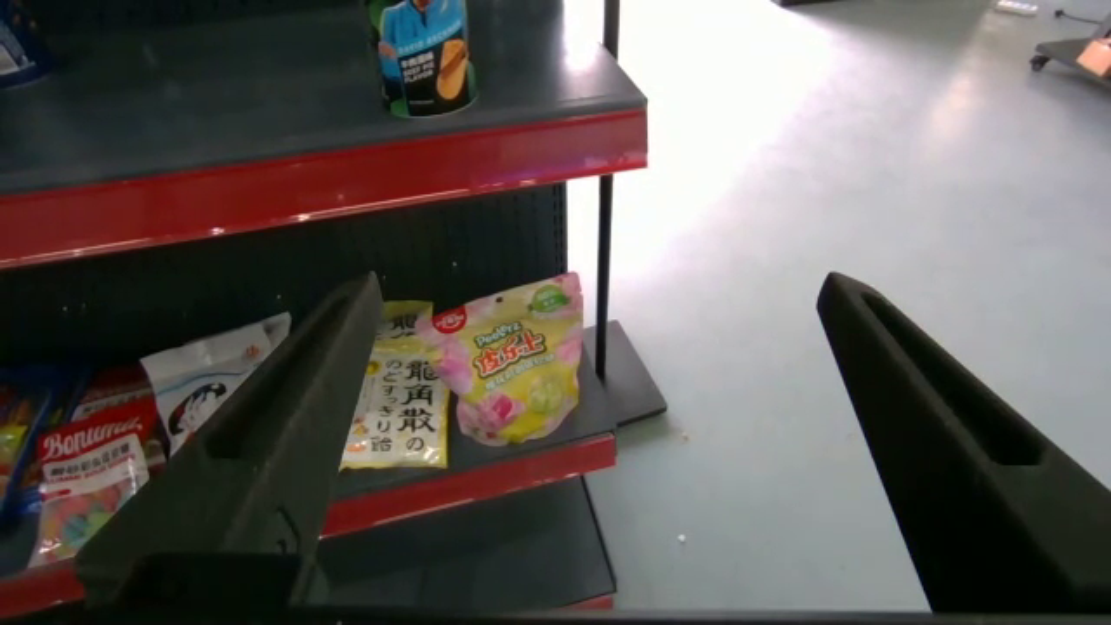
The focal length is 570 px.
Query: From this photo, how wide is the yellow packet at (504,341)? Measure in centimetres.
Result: Approx. 15.8 centimetres.
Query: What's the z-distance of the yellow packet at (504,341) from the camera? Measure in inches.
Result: Approx. 24.4 inches.
